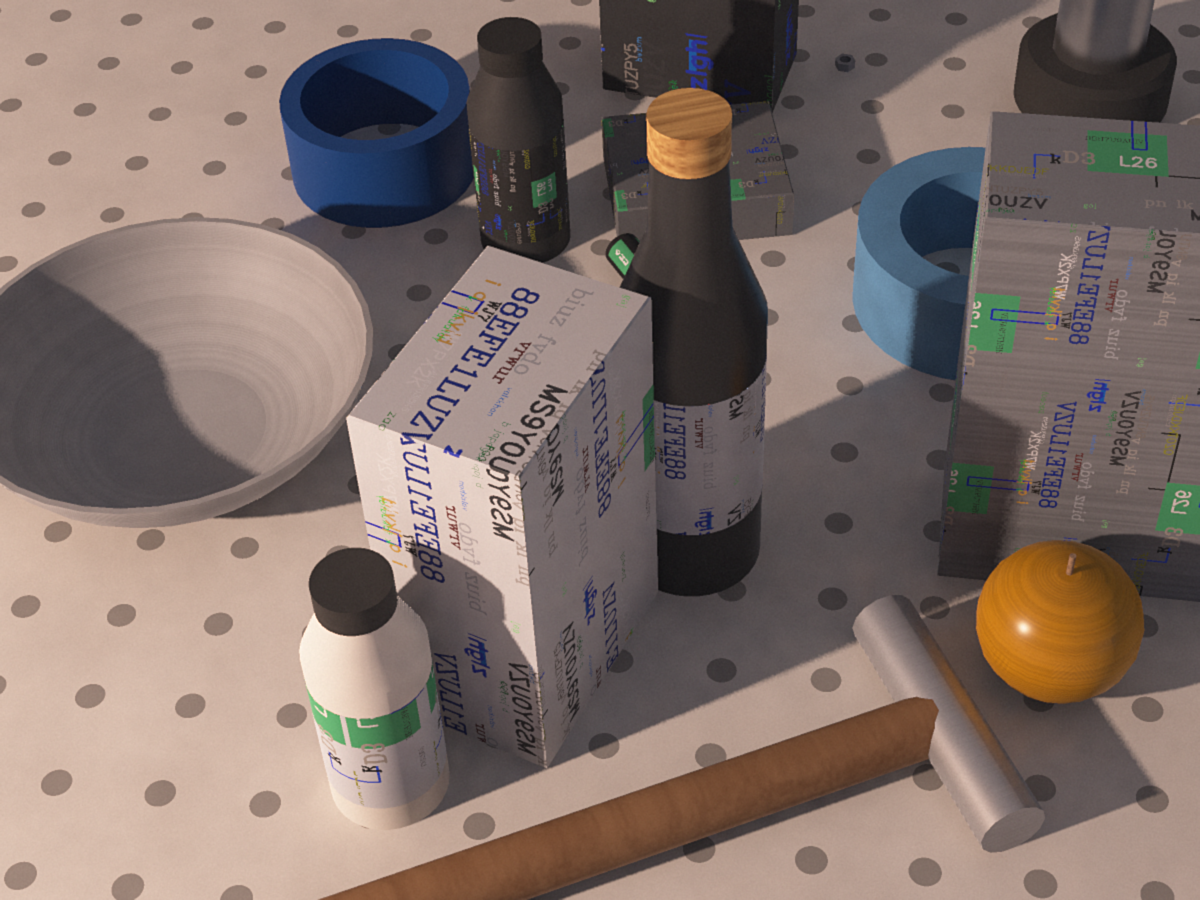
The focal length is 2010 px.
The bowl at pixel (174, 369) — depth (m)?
~0.956 meters
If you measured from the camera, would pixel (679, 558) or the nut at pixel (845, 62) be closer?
Pixel (679, 558)
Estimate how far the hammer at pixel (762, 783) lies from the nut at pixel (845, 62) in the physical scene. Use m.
~0.493 meters
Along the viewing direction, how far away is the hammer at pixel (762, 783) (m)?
~0.761 meters
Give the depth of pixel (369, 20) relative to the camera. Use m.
~1.156 meters
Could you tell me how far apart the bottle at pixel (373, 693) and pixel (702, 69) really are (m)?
~0.476 meters
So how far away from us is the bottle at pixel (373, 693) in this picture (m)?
~0.718 meters
